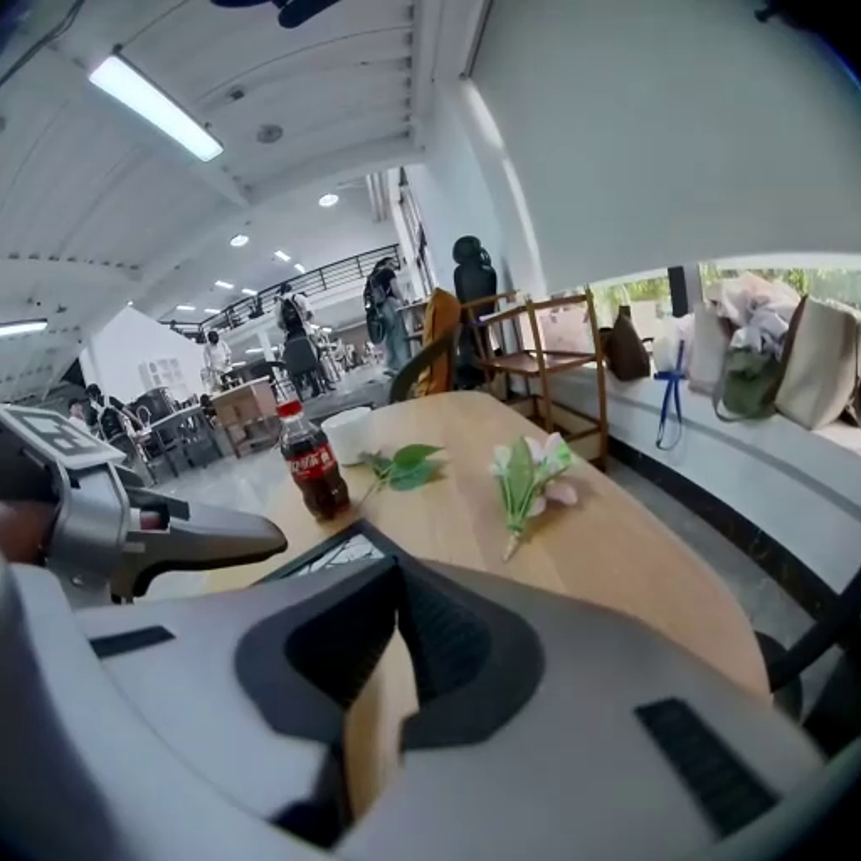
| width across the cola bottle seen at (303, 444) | 5 cm. |
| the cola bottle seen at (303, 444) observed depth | 29 cm. |
